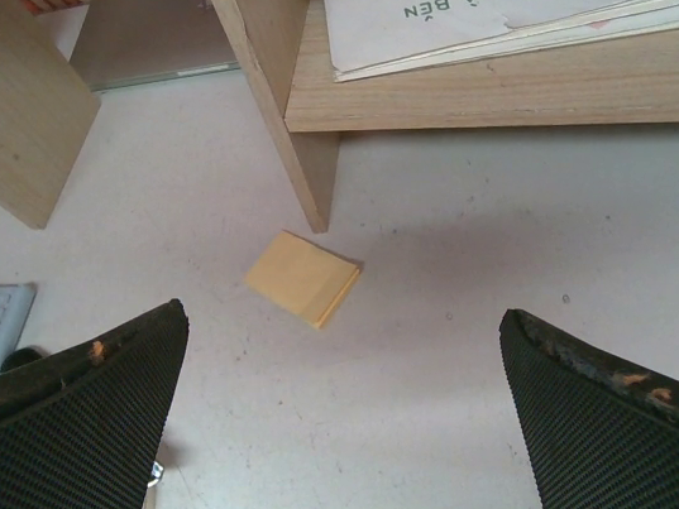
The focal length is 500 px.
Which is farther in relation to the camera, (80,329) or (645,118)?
(80,329)

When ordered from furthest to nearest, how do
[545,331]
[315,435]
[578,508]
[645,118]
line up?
[315,435], [645,118], [545,331], [578,508]

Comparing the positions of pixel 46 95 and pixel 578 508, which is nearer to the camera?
pixel 578 508

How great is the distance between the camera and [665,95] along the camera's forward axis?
0.243 meters

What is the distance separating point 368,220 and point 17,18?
323 mm

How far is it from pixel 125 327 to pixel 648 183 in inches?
14.52

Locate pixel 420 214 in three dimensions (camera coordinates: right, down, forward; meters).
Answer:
(0.061, -0.030, 0.377)

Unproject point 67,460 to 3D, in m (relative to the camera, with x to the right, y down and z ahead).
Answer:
(-0.048, 0.036, 0.088)

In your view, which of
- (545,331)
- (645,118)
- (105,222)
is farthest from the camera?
(105,222)

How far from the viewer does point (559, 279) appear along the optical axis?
0.334 metres

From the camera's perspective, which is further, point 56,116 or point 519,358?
point 56,116

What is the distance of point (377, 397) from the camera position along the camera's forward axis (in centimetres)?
31.8

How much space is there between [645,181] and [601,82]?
0.141 metres

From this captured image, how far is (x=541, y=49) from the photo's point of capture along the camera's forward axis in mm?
268

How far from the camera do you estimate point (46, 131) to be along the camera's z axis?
43.5cm

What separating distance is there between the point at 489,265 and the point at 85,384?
29.7cm

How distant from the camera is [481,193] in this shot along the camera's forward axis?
37.6 cm

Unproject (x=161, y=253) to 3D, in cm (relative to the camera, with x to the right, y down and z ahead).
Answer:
(-14.2, -0.1, 40.2)

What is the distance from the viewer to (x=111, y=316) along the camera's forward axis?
0.382 m

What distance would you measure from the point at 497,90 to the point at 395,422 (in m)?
0.203

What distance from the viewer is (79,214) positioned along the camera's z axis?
0.438 metres

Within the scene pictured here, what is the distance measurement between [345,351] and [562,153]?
22.4 cm

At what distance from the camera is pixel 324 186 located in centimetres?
37.5
